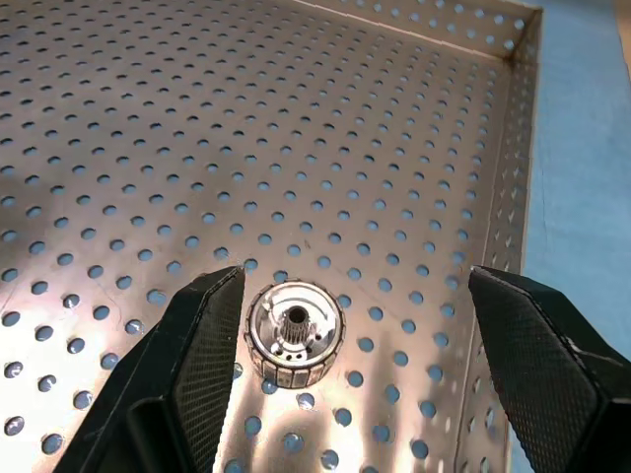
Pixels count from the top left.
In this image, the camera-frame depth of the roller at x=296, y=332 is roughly 14 centimeters.
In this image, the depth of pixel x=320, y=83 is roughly 25 centimeters.
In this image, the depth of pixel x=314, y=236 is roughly 19 centimeters.
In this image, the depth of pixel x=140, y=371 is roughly 6 centimeters.
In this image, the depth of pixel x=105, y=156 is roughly 20 centimeters.
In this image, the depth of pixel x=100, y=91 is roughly 23 centimeters.
